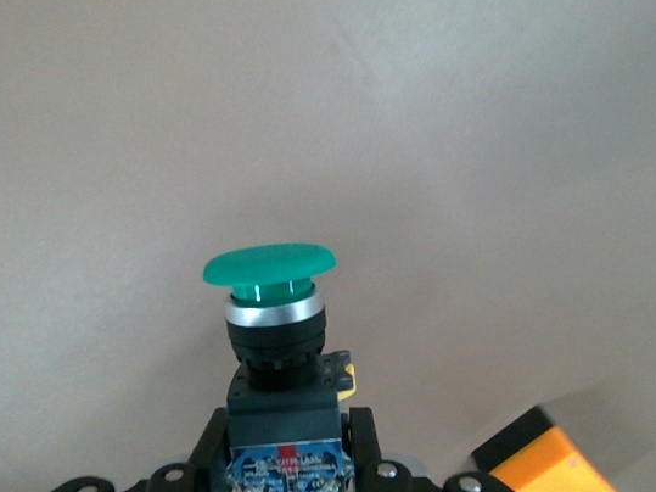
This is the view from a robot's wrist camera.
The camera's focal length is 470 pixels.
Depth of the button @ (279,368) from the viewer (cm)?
13.5 centimetres
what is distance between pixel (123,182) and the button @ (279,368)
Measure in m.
0.269 metres
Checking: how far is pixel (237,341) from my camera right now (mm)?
136 millimetres
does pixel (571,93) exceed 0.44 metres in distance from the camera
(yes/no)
no
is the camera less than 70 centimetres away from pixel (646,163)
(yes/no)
yes
